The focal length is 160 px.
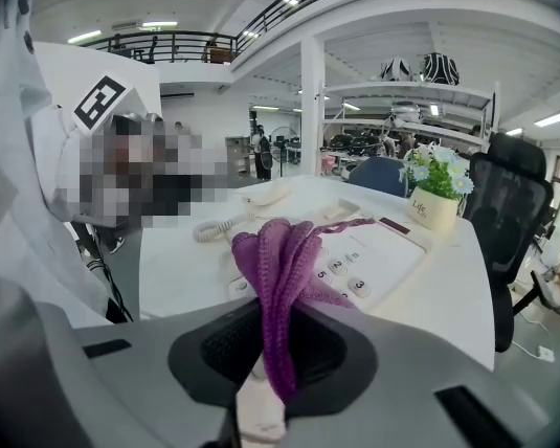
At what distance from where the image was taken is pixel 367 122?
1.419 meters

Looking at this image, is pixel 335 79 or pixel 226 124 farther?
pixel 226 124

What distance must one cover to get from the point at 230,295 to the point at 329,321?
11.2 centimetres

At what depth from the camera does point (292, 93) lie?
4.138m

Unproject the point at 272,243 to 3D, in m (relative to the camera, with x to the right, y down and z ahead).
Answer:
(-0.005, 0.013, 0.103)

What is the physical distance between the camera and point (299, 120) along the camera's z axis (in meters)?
5.114

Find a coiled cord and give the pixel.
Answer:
(210, 230)

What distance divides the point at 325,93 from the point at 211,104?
12.589 feet

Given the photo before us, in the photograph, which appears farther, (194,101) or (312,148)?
(194,101)

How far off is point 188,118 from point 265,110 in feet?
7.869

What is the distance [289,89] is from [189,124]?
3.147 m

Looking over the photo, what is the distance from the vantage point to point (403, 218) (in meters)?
0.334

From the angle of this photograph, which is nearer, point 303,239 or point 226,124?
point 303,239

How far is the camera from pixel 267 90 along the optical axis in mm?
4035

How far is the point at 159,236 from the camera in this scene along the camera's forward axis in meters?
0.288

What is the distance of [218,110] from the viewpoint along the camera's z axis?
397.1 centimetres

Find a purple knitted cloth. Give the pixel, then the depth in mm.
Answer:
(284, 259), 99 mm

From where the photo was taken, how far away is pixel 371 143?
155.4 cm

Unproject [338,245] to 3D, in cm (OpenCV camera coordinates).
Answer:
(6.5, 2.4, 16.9)
